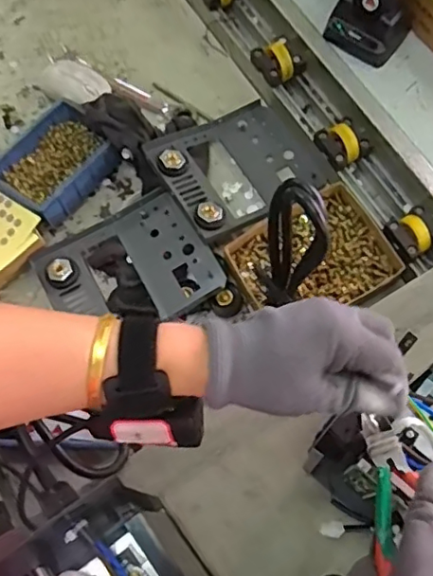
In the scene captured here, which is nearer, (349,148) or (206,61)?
(349,148)

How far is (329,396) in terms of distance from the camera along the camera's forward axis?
1.043ft

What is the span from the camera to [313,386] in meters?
0.313

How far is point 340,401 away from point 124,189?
50.3 centimetres

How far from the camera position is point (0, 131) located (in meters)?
0.776

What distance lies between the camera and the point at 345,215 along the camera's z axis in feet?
2.242

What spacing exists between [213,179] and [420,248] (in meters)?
0.274

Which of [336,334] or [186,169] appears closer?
[336,334]

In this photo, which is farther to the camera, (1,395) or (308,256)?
(308,256)

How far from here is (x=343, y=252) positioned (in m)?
0.662

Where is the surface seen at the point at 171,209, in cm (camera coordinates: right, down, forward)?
(-5.1, -9.2, 69.5)

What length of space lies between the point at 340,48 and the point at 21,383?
1.933 ft

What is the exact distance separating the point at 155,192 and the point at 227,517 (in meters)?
0.387

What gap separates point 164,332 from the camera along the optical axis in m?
0.329

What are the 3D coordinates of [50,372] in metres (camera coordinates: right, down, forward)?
(-0.088, 0.046, 0.311)

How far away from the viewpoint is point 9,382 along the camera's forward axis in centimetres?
31.0

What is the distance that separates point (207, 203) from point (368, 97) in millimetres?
238

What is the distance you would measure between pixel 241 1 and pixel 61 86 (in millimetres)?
265

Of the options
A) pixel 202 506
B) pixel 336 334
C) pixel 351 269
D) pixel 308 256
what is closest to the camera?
pixel 336 334

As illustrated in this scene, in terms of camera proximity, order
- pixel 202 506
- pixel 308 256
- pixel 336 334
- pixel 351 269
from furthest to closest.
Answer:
pixel 351 269, pixel 202 506, pixel 308 256, pixel 336 334

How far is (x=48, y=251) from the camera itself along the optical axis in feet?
2.265

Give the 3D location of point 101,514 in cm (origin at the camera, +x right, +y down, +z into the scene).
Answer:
(-8.3, 16.5, 40.7)

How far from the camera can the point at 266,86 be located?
756 millimetres
